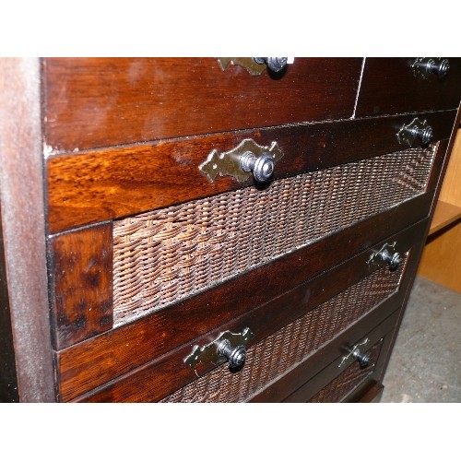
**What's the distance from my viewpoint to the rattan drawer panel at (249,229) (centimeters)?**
107.8

